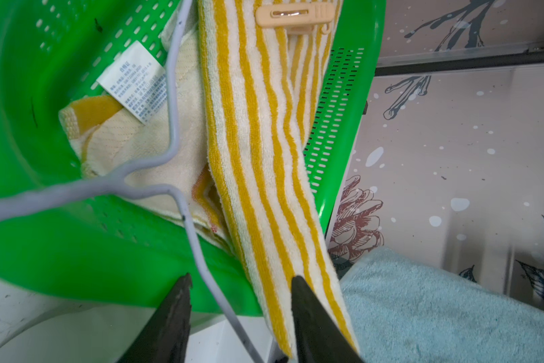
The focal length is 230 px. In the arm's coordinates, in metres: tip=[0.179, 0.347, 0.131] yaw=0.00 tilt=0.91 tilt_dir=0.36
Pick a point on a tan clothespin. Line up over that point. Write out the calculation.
Tan clothespin: pixel (297, 17)
Where the gripper would land: (190, 255)
Gap right in the image ≈ 0.104 m
Gap up in the image ≈ 0.134 m
Image right, in the arm's axes = (cos(yaw), sin(yaw)) = (cos(0.00), sin(0.00)) = (1.000, 0.000)
Image up, in the arm's axes = (-sin(yaw), cos(yaw)) = (0.000, 1.000)
Move = gap right × image right + gap up × image up = 0.104 × (1.000, 0.000) + 0.134 × (0.000, 1.000) = (0.104, 0.134) m
Goal = tip + move = (0.179, 0.347) + (0.104, 0.134) = (0.283, 0.481) m
Length of the move = √(0.104² + 0.134²) = 0.170 m
Lined up before moving (within 0.02 m)? 0.170 ≥ 0.02, so no
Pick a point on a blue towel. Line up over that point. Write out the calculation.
Blue towel: pixel (422, 314)
Where the gripper would land: (190, 255)
Gap right in the image ≈ 0.321 m
Gap up in the image ≈ -0.195 m
Image right, in the arm's axes = (cos(yaw), sin(yaw)) = (cos(0.00), sin(0.00)) = (1.000, 0.000)
Image up, in the arm's axes = (-sin(yaw), cos(yaw)) = (0.000, 1.000)
Move = gap right × image right + gap up × image up = 0.321 × (1.000, 0.000) + (-0.195) × (0.000, 1.000) = (0.321, -0.195) m
Goal = tip + move = (0.179, 0.347) + (0.321, -0.195) = (0.500, 0.152) m
Length of the move = √(0.321² + (-0.195)²) = 0.376 m
Lined up before moving (within 0.02 m)? 0.376 ≥ 0.02, so no
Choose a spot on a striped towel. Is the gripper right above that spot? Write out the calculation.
Striped towel: pixel (263, 69)
Where the gripper would land: (190, 255)
Gap right in the image ≈ 0.080 m
Gap up in the image ≈ 0.097 m
Image right, in the arm's axes = (cos(yaw), sin(yaw)) = (cos(0.00), sin(0.00)) = (1.000, 0.000)
Image up, in the arm's axes = (-sin(yaw), cos(yaw)) = (0.000, 1.000)
Move = gap right × image right + gap up × image up = 0.080 × (1.000, 0.000) + 0.097 × (0.000, 1.000) = (0.080, 0.097) m
Goal = tip + move = (0.179, 0.347) + (0.080, 0.097) = (0.259, 0.444) m
Length of the move = √(0.080² + 0.097²) = 0.126 m
Lined up (within 0.02 m)? 0.126 ≥ 0.02, so no
